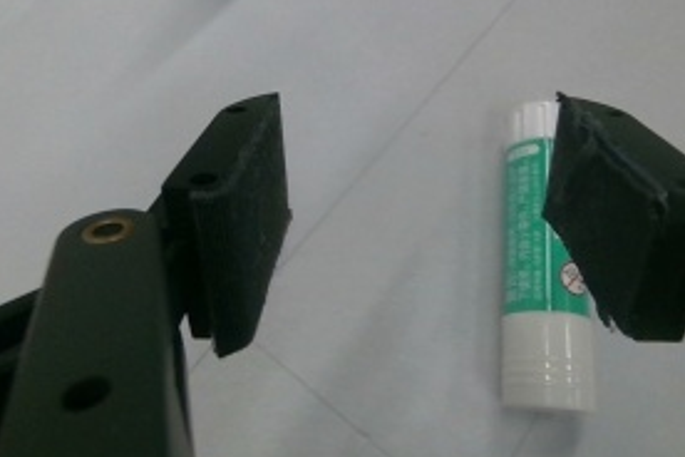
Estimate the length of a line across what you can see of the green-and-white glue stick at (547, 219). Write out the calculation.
Actual size: about 9.6 cm
Edge pixels: (547, 103), (547, 411)
Apparent size = 411 - 103 = 308 px
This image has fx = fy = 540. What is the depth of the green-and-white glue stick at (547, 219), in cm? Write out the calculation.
Depth = focal length * actual size / apparent size = 540 * 9.6 / 308 = 16.8 cm
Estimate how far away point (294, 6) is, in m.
0.228
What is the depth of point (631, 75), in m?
0.214
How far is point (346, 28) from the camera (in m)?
0.223
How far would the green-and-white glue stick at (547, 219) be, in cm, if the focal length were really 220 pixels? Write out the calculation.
Depth = focal length * actual size / apparent size = 220 * 9.6 / 308 = 6.9 cm
